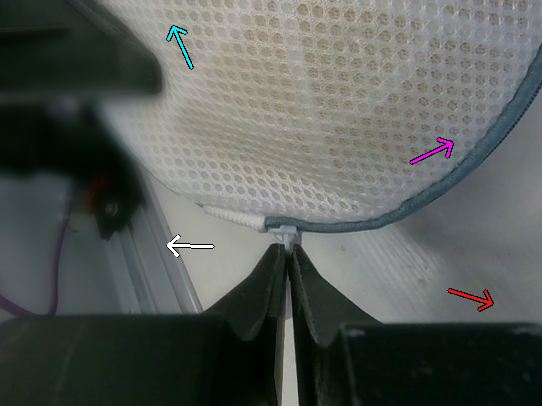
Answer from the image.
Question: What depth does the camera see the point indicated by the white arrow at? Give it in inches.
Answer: 13.8 inches.

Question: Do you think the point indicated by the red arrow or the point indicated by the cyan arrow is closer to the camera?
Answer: The point indicated by the cyan arrow.

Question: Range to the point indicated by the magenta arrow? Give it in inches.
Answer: 4.4 inches.

